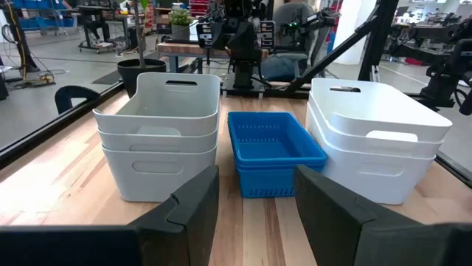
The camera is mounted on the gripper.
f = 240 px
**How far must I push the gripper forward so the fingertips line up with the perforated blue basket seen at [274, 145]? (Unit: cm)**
I'd say 33.0 cm.

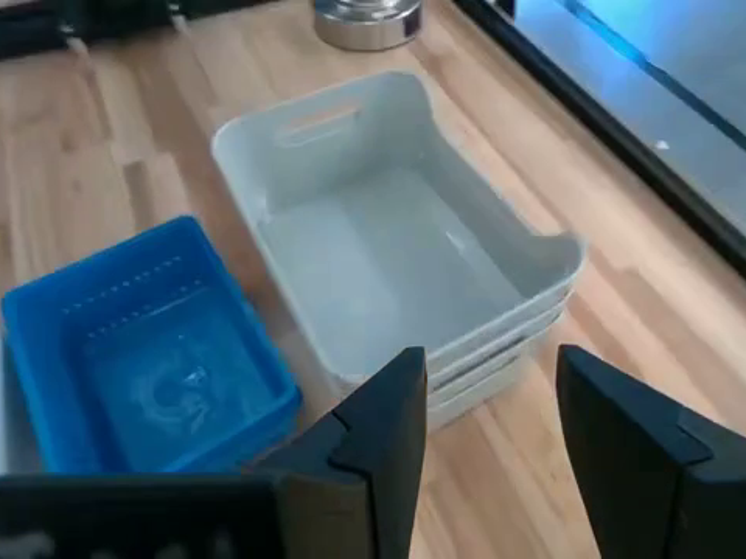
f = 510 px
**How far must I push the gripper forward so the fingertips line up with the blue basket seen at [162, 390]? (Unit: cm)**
I'd say 18.8 cm.

